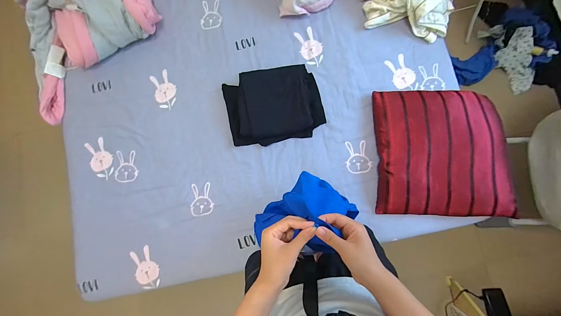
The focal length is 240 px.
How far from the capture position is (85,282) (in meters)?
0.845

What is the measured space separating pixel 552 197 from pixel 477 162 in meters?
0.317

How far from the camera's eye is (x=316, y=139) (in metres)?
0.895

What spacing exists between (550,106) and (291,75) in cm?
139.2

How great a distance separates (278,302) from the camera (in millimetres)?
417

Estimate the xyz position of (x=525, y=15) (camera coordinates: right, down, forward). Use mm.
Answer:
(1208, -699, 1189)

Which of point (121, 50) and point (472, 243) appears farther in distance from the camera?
point (472, 243)

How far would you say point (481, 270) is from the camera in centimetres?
127.3

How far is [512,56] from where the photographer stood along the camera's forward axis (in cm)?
120.9

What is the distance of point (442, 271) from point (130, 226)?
1.649 metres

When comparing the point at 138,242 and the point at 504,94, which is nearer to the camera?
the point at 138,242

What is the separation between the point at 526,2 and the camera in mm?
1235

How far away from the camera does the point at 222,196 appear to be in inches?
35.01

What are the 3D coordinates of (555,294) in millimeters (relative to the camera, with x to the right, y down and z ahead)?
(1488, 740, 1306)

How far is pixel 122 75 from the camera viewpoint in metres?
0.969

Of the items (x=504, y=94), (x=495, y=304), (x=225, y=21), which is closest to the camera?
(x=225, y=21)

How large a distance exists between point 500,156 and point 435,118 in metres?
0.231

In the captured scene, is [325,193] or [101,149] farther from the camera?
[101,149]

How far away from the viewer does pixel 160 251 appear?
87.3 centimetres

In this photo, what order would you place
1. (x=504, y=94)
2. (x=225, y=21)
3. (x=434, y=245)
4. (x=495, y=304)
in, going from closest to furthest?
(x=225, y=21) → (x=495, y=304) → (x=504, y=94) → (x=434, y=245)

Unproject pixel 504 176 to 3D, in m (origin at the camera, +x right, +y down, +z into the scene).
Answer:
(0.705, 0.059, 0.760)

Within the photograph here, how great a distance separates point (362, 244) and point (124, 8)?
1076mm

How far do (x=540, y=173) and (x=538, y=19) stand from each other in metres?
0.897
